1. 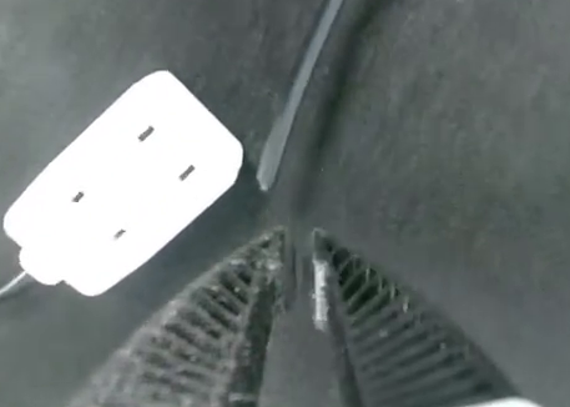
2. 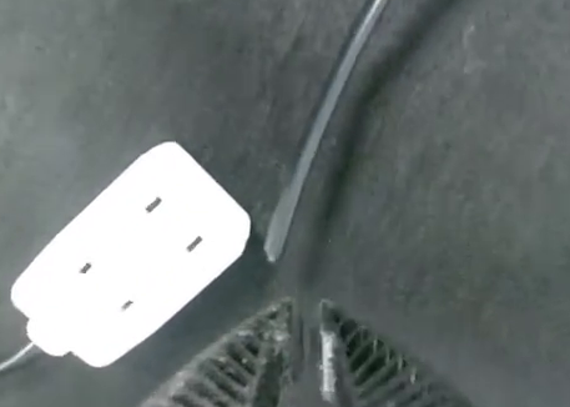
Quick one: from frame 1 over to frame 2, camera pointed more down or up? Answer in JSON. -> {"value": "up"}
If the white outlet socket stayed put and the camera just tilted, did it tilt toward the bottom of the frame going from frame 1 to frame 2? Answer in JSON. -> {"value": "no"}
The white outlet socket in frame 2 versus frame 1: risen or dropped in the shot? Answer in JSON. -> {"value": "dropped"}
